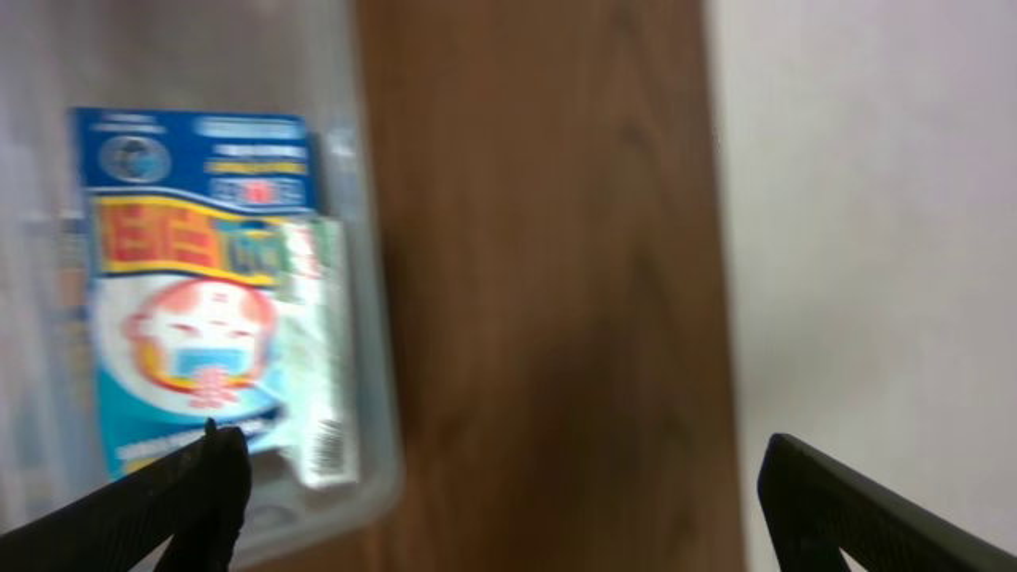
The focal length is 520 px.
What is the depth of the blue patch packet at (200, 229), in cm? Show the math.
Actual size ≈ 14.7 cm
Edges: (192, 113), (213, 416)
Size in pixels = √((213 − 192)² + (416 − 113)²) = 304 px
Depth = focal length × actual size ÷ size in pixels = 520 × 14.7 ÷ 304 = 25.1 cm
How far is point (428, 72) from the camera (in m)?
0.332
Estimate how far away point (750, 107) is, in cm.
42.2
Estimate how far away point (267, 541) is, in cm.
22.4
